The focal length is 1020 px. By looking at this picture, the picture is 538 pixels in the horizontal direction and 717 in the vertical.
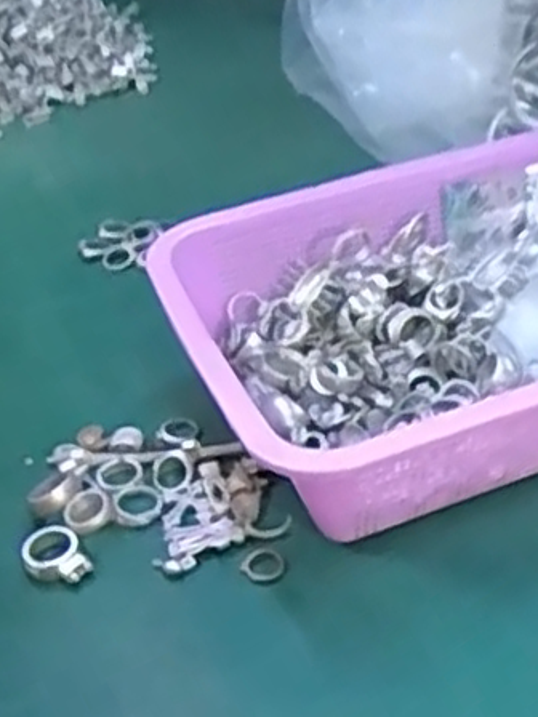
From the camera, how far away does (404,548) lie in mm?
469

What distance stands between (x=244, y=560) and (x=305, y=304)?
0.506ft

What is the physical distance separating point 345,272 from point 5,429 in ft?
0.656

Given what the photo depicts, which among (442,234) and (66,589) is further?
(442,234)

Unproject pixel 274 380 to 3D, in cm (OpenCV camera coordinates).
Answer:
(0.3, 1.1, 52.3)

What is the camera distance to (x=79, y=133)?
87.2 centimetres

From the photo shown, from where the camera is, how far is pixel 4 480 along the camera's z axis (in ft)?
1.698

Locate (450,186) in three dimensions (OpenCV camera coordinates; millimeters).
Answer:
(106, -100, 595)

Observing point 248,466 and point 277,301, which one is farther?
point 277,301

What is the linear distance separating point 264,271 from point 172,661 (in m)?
0.228

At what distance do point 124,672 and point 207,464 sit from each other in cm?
12.0

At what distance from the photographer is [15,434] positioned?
545 millimetres

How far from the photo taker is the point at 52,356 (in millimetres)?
623

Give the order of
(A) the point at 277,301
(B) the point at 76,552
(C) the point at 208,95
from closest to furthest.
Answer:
(B) the point at 76,552
(A) the point at 277,301
(C) the point at 208,95

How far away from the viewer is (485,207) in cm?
60.9

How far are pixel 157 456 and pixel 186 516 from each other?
0.147 ft

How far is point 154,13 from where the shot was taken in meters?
1.104

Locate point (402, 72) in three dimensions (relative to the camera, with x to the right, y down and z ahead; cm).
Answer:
(10.4, -22.0, 80.0)

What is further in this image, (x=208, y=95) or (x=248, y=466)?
(x=208, y=95)

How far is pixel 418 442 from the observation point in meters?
0.406

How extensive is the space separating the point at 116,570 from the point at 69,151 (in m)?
0.471

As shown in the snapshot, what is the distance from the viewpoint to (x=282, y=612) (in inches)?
17.59

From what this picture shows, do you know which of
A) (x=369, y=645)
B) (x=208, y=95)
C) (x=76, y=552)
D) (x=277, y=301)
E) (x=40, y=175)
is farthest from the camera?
(x=208, y=95)
